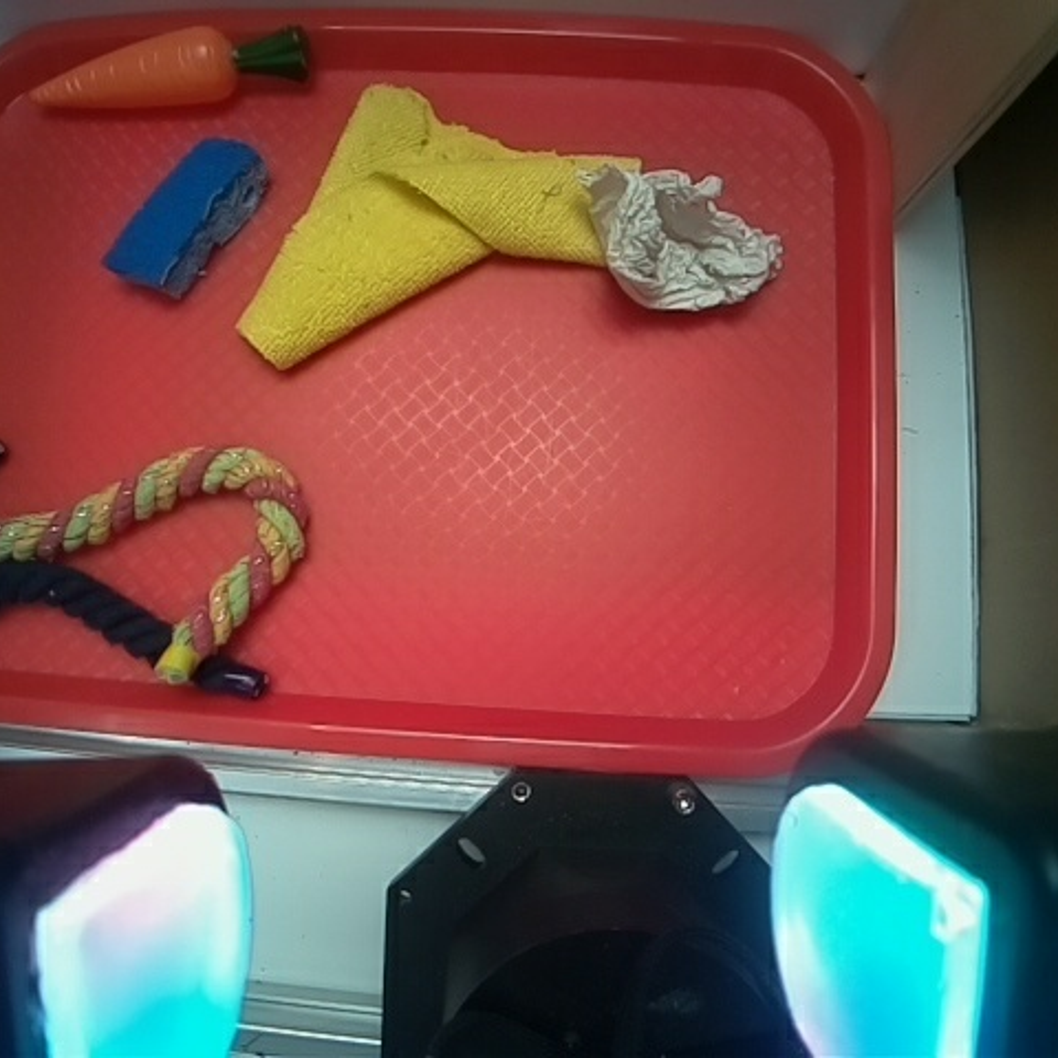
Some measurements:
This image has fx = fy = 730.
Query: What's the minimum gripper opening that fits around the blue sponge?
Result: Roughly 3.4 cm.
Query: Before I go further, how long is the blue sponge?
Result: Roughly 7.4 cm.
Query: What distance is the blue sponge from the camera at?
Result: Roughly 28.7 cm.
